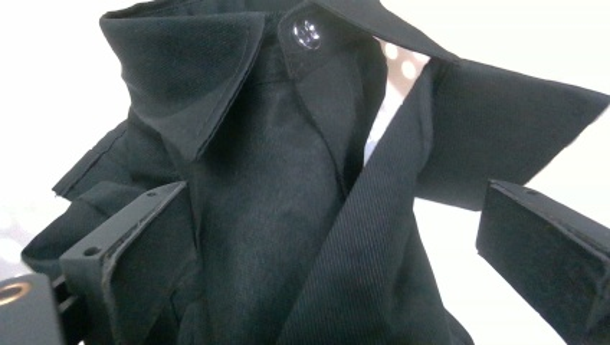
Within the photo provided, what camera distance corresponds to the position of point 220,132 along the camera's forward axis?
0.320ft

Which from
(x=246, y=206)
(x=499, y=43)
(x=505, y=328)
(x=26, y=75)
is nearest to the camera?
(x=246, y=206)

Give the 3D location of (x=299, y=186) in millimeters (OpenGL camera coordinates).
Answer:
(-2, -4, -88)

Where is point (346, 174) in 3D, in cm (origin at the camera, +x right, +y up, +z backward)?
(1.2, -0.1, -9.6)

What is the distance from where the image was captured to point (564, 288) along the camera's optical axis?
0.215 ft

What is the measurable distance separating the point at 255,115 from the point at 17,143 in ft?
0.488

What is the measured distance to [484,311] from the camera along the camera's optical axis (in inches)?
6.09

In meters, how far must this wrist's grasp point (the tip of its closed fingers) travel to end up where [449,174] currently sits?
0.064

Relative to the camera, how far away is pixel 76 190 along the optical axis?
0.154 meters

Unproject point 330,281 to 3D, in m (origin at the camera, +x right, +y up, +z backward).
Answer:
(0.006, -0.026, -0.074)

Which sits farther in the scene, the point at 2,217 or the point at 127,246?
the point at 2,217

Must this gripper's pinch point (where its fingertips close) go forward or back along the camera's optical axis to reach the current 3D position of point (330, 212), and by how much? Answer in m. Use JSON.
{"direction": "back", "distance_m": 0.028}

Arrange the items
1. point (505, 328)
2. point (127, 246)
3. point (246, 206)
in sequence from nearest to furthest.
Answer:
point (127, 246) → point (246, 206) → point (505, 328)

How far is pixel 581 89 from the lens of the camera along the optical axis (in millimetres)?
101

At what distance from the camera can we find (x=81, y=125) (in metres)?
0.170

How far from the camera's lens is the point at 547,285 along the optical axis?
70mm

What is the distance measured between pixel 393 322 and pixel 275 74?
77 mm

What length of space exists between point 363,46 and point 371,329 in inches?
4.17

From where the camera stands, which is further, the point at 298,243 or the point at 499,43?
the point at 499,43

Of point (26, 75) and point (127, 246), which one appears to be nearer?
point (127, 246)

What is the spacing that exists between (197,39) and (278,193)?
5.5 cm

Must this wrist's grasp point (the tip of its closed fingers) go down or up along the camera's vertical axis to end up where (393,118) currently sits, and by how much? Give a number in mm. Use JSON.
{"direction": "up", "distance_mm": 24}

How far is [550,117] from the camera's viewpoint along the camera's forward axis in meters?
0.108

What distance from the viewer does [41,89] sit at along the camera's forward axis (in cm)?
17.3

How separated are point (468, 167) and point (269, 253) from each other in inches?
3.93

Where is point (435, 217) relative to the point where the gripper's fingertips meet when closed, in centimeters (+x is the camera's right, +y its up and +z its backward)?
(6.1, -1.7, -5.5)
